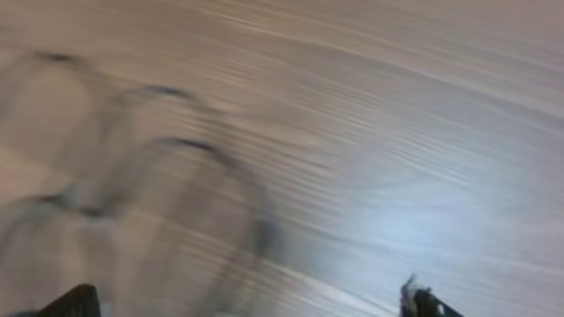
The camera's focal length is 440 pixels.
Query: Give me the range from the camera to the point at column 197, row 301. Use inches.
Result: 15.6 in.
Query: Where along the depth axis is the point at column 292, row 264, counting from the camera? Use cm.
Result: 40.0 cm.
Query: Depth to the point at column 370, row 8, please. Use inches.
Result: 17.3 in.
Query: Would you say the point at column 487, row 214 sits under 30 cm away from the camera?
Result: No.
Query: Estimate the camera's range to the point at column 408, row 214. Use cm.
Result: 40.5 cm.
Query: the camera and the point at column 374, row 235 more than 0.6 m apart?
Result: No.
